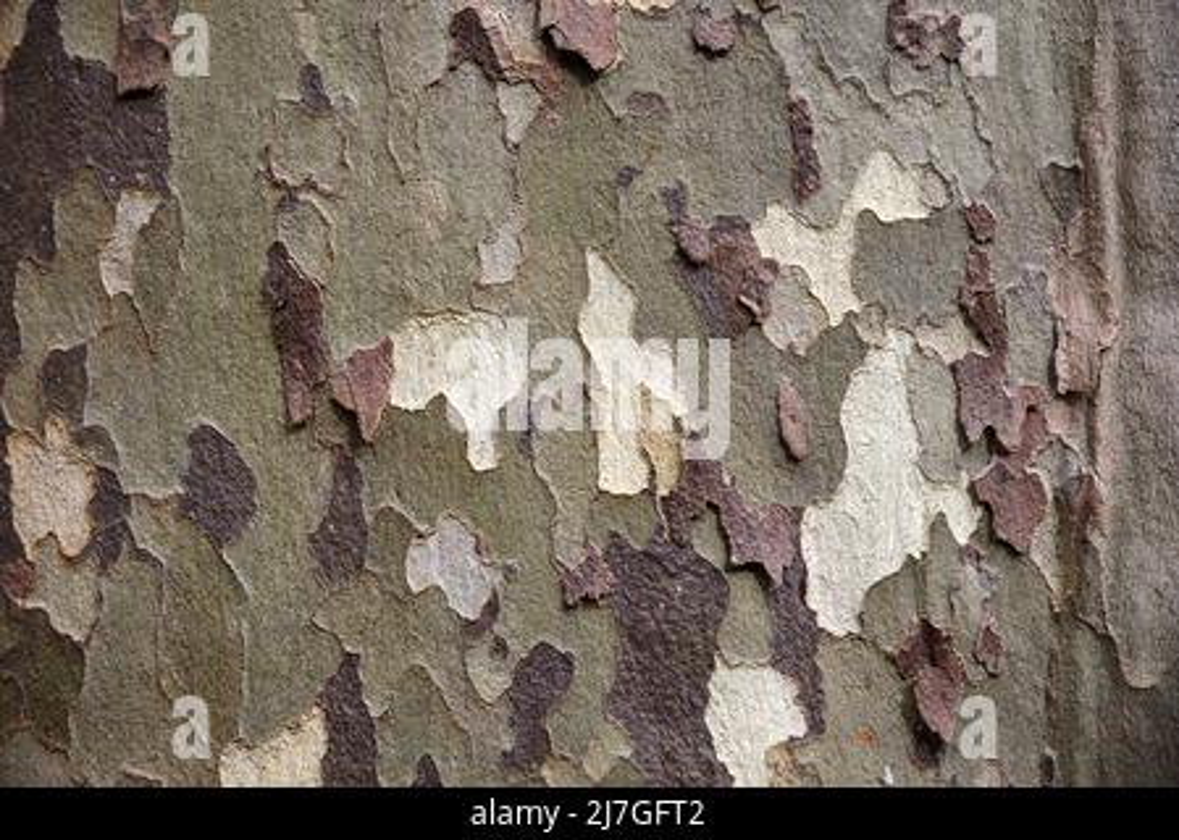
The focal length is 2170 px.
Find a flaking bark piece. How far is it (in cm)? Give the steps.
Location: (295, 332)
Edge pixels: (279, 242), (308, 418)
Apparent size = sqrt((308 - 279)**2 + (418 - 242)**2) = 178 px
Real size ~ 6.8 cm
Distance = focal length * real size / apparent size = 2170 * 6.8 / 178 = 82.9 cm
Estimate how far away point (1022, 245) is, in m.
0.86
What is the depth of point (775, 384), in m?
0.83
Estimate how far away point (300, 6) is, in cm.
83.4
